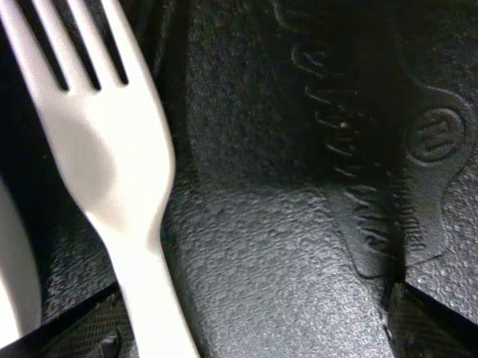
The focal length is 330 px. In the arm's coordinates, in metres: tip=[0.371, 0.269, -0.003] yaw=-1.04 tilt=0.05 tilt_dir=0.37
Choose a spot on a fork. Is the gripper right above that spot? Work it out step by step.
Fork: pixel (104, 125)
Spot straight below the gripper: (261, 290)
Error right in the image ≈ -0.037 m
Error up in the image ≈ 0.051 m
Image right, in the arm's axes = (cos(yaw), sin(yaw)) = (cos(-1.04), sin(-1.04)) = (0.506, -0.862)
Image up, in the arm's axes = (-sin(yaw), cos(yaw)) = (0.862, 0.506)
Move = error right × image right + error up × image up = -0.037 × (0.506, -0.862) + 0.051 × (0.862, 0.506) = (0.025, 0.058) m
New position = tip + move = (0.371, 0.269) + (0.025, 0.058) = (0.396, 0.327) m
Length of the move = √(0.025² + 0.058²) = 0.063 m
Lined up (within 0.02 m)? 0.063 ≥ 0.02, so no
